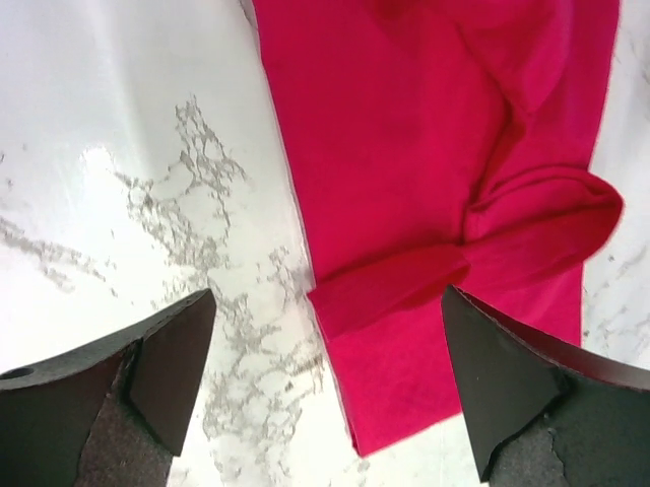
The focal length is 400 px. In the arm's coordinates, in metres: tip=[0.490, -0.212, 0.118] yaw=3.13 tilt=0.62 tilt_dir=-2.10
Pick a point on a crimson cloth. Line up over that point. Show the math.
Crimson cloth: pixel (439, 119)
Going straight down, the gripper lands at: (274, 224)
Offset right in the picture ≈ 0.098 m
Offset up in the picture ≈ 0.057 m
Picture right, in the arm's axes = (cos(yaw), sin(yaw)) = (cos(3.13), sin(3.13)) = (-1.000, 0.012)
Picture up, in the arm's axes = (-sin(yaw), cos(yaw)) = (-0.012, -1.000)
Move = offset right × picture right + offset up × picture up = 0.098 × (-1.000, 0.012) + 0.057 × (-0.012, -1.000) = (-0.099, -0.056) m
Goal = tip + move = (0.490, -0.212) + (-0.099, -0.056) = (0.391, -0.268) m
Length of the move = √((-0.099)² + (-0.056)²) = 0.114 m
Lined up before moving (within 0.02 m)? 0.114 ≥ 0.02, so no
